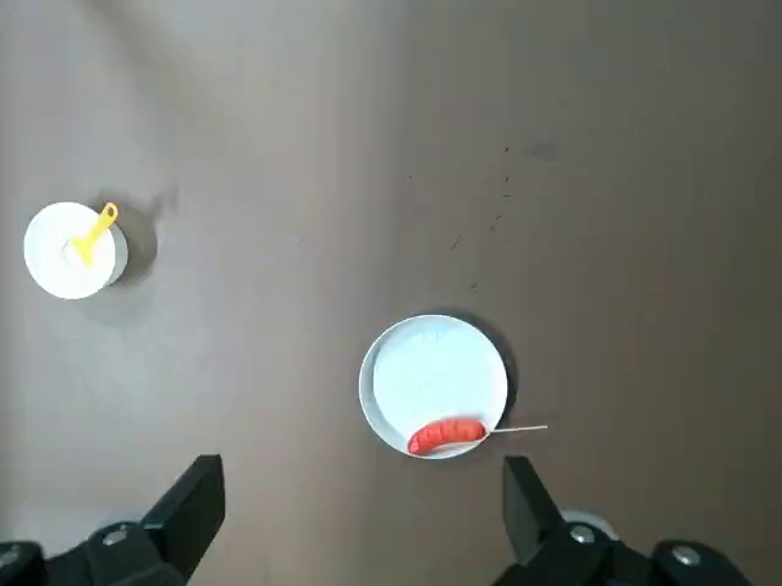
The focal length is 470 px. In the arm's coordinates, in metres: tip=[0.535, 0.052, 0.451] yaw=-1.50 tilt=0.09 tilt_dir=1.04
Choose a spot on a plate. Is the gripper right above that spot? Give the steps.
Plate: pixel (435, 366)
Going straight down, the gripper lands at: (412, 314)
Gap right in the picture ~ 0.028 m
Gap up in the picture ~ -0.066 m
Picture right, in the arm's axes = (cos(yaw), sin(yaw)) = (cos(-1.50), sin(-1.50)) = (0.071, -0.997)
Picture up, in the arm's axes = (-sin(yaw), cos(yaw)) = (0.997, 0.071)
Move = gap right * picture right + gap up * picture up = 0.028 * (0.071, -0.997) + (-0.066) * (0.997, 0.071) = (-0.064, -0.033) m
Target = tip + move = (0.535, 0.052) + (-0.064, -0.033) = (0.471, 0.019) m
Length of the move = sqrt((-0.064)**2 + (-0.033)**2) = 0.072 m
Lined up (within 0.02 m)? 0.072 >= 0.02, so no
